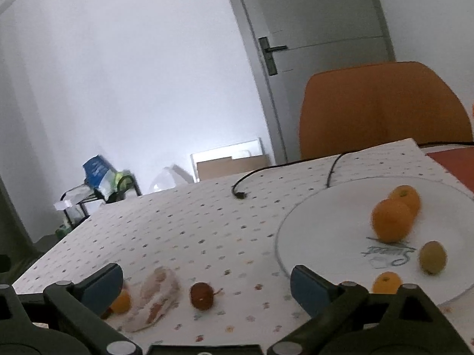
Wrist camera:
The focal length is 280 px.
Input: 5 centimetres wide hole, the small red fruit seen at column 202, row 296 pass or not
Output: yes
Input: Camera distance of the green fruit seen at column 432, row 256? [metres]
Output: approximately 0.167 metres
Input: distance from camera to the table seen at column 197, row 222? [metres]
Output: approximately 0.408 metres
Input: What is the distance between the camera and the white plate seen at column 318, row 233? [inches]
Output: approximately 10.3 inches
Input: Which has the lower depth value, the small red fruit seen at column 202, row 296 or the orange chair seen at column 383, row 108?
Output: the small red fruit
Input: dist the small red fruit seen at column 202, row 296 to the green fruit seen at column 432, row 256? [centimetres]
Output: approximately 19.9 centimetres
